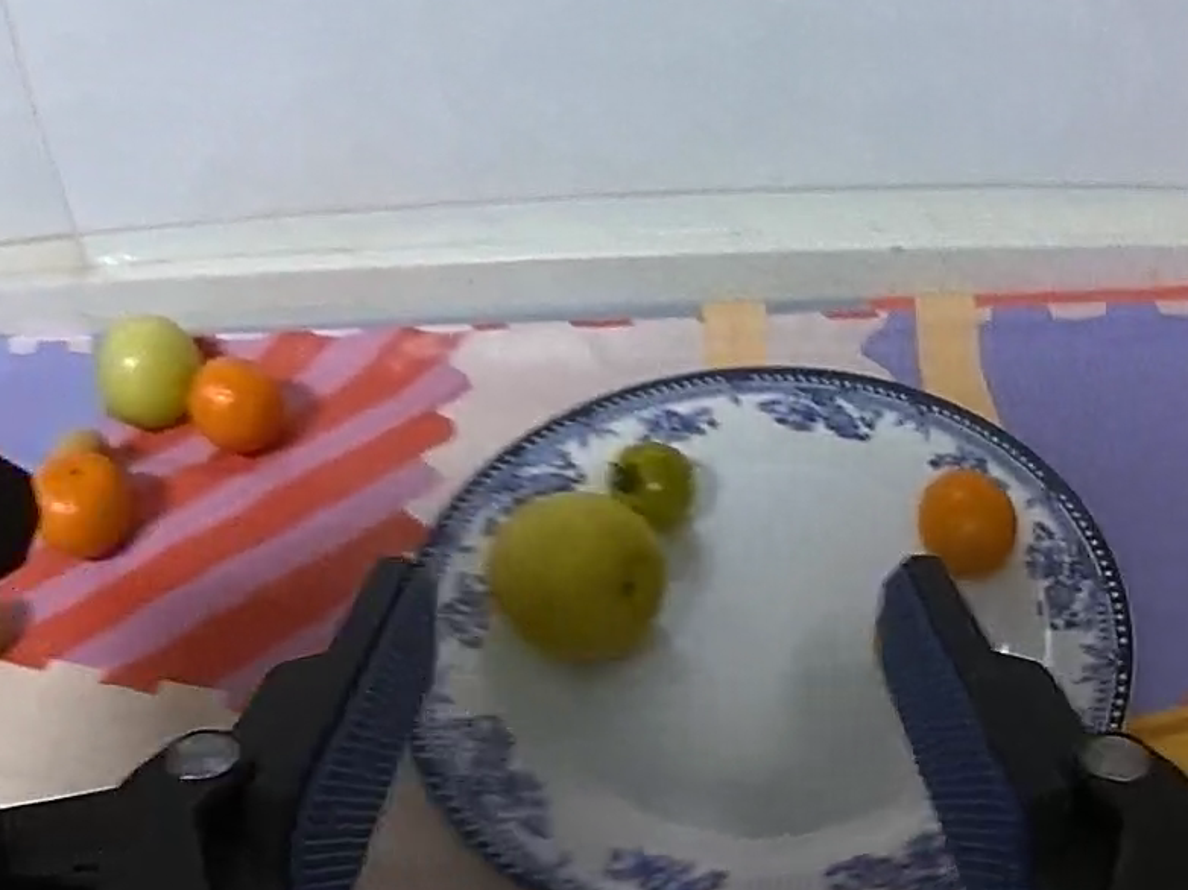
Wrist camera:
Query: Which direction, right or left, must x grow across the image so that the orange at pixel (968, 520) gets a larger x than the yellow-green fruit at pixel (571, 567)?
Result: right
Query: To set a block down between the yellow-green fruit at pixel (571, 567) and the orange at pixel (968, 520) in the image, which side of the yellow-green fruit at pixel (571, 567) should it go on, right or left?
Result: right
